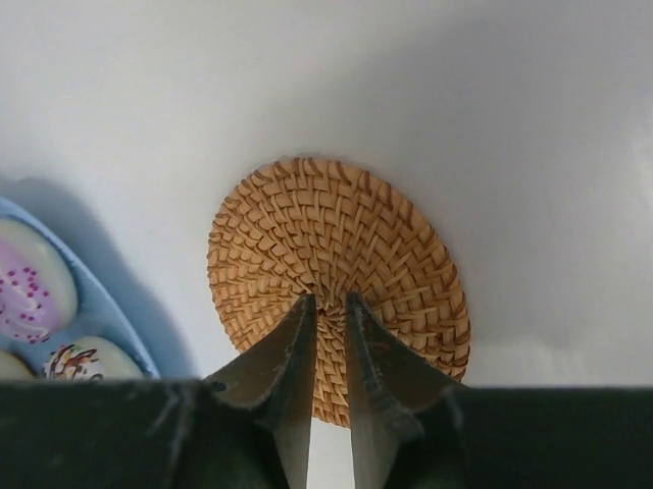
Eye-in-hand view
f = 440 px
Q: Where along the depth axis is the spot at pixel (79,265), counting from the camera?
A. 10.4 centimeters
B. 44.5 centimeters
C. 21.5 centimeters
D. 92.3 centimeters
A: C. 21.5 centimeters
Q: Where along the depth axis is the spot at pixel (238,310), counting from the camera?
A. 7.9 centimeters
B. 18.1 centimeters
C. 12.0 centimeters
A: B. 18.1 centimeters
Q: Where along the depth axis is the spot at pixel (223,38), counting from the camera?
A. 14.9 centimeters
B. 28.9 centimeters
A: A. 14.9 centimeters
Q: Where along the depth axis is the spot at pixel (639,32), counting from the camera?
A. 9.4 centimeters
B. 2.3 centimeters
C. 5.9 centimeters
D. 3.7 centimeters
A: A. 9.4 centimeters
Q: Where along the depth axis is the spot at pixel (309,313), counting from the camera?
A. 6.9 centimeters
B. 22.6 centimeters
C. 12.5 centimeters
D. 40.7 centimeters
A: C. 12.5 centimeters
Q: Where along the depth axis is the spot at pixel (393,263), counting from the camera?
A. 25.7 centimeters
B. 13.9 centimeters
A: B. 13.9 centimeters
